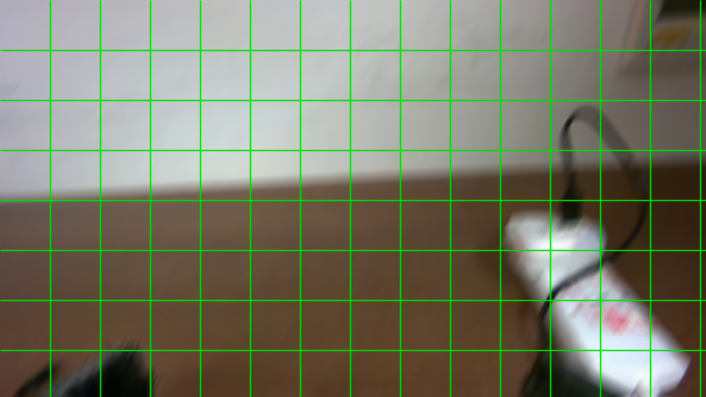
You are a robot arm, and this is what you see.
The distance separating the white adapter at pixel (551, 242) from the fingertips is 0.340 meters.
